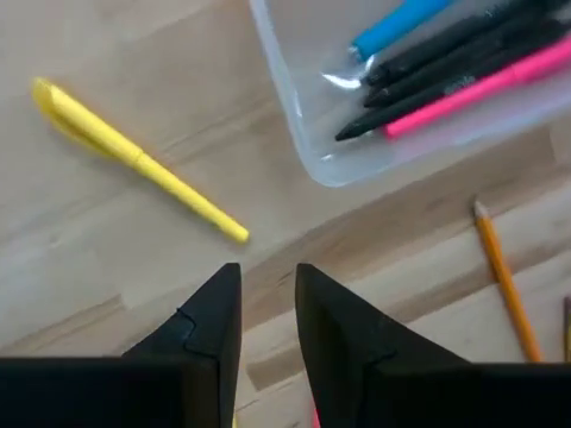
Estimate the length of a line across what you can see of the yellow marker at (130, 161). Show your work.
Real span ≈ 13.4 cm
Edges: (33, 89), (239, 242)
Span in the image = √((239 - 33)² + (242 - 89)²) = 257 px
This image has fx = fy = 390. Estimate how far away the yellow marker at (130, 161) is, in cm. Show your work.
Depth = focal length × real span / span in the image = 390 × 13.4 / 257 = 20.3 cm
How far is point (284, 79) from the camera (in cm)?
20.7
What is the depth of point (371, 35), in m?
0.193
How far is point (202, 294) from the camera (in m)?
0.084
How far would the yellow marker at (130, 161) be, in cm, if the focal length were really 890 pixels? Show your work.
Depth = focal length × real span / span in the image = 890 × 13.4 / 257 = 46.4 cm
